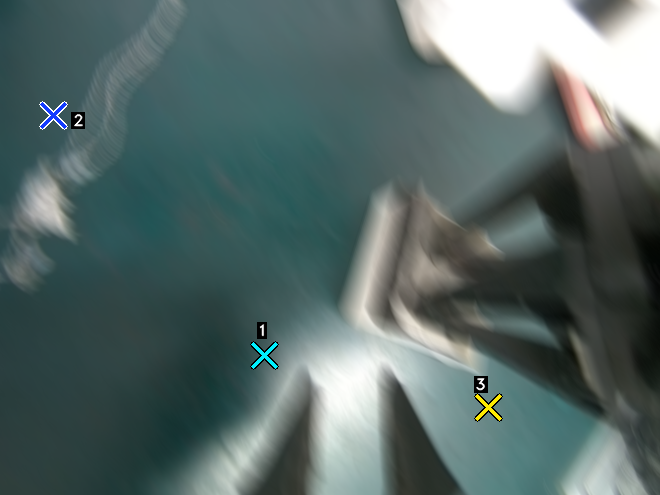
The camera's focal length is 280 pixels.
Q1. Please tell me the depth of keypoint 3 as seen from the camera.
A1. Roughly 187 millimetres from the viewpoint.

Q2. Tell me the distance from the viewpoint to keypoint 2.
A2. About 126 millimetres.

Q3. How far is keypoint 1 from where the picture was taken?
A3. Close to 141 millimetres.

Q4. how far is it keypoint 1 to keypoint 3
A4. That's roughly 158 millimetres.

